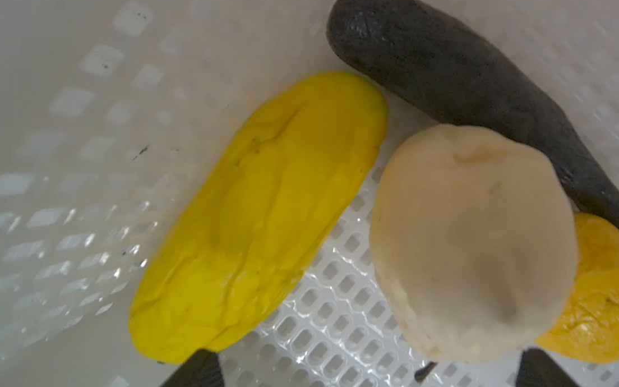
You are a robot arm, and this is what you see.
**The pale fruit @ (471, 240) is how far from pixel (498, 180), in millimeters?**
Around 19 mm.

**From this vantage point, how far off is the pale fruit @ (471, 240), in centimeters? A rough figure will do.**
Around 10 cm.

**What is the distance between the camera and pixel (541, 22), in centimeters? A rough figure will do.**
Around 12 cm.

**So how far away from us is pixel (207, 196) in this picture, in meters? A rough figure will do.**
Around 0.13 m.

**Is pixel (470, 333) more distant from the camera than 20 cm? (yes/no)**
No.

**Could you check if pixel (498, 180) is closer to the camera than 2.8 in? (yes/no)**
No.

